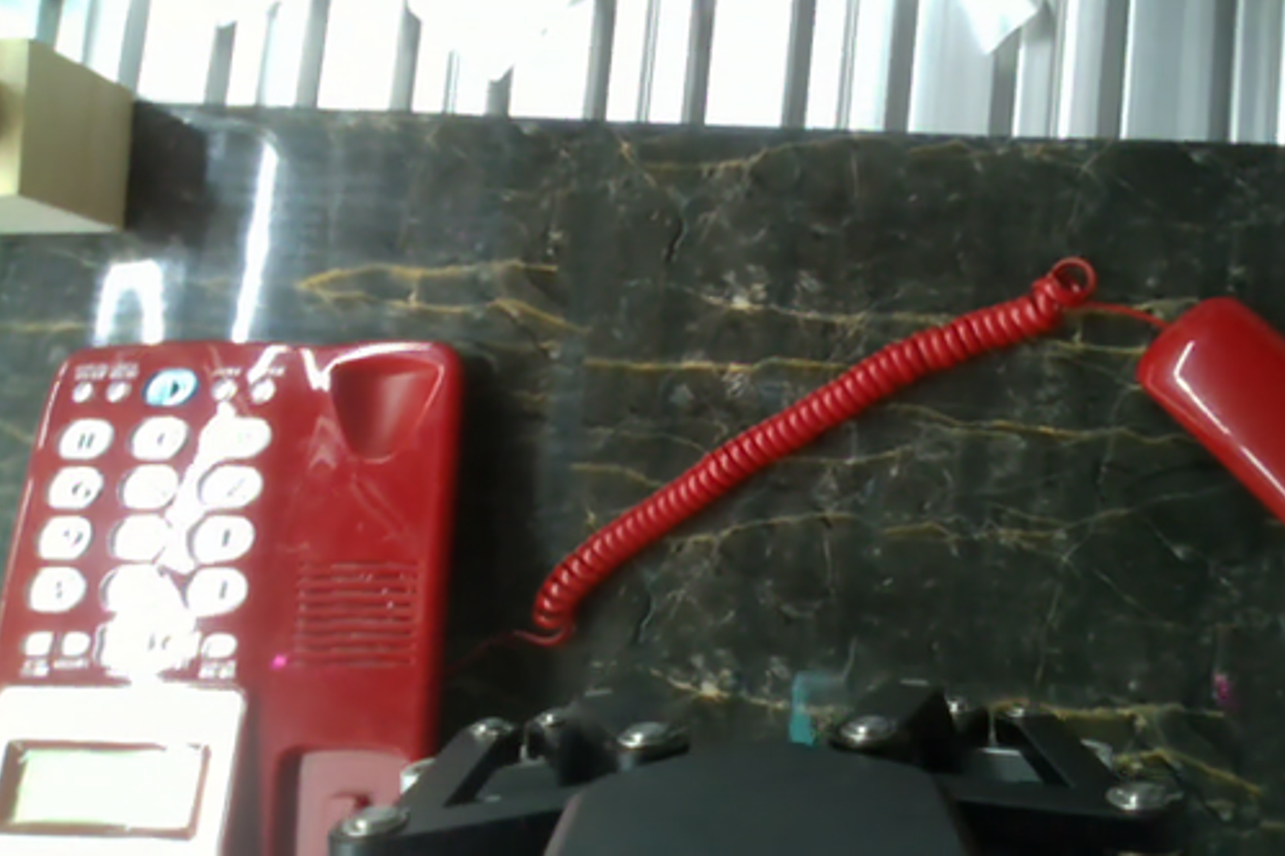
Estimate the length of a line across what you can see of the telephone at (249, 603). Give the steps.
True size: about 16.3 cm
Edge pixels: (5, 585), (443, 618)
Size in pixels = sqrt((443 - 5)^2 + (618 - 585)^2) = 439 px
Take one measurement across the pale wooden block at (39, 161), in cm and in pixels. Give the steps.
True size: about 7.3 cm
Edge pixels: (39, 45), (39, 230)
Size in pixels = 230 - 45 = 185 px
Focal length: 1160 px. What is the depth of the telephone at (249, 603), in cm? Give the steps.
Distance from the camera = focal length * true size / size in pixels = 1160 * 16.3 / 439 = 43.1 cm
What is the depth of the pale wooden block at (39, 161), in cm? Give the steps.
Distance from the camera = focal length * true size / size in pixels = 1160 * 7.3 / 185 = 45.8 cm
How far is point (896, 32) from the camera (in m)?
0.458
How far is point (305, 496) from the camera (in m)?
0.424
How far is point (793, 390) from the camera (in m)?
0.446
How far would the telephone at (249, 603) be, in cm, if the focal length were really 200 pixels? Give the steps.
Distance from the camera = focal length * true size / size in pixels = 200 * 16.3 / 439 = 7.4 cm
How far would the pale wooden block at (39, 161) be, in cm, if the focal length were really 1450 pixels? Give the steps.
Distance from the camera = focal length * true size / size in pixels = 1450 * 7.3 / 185 = 57.2 cm
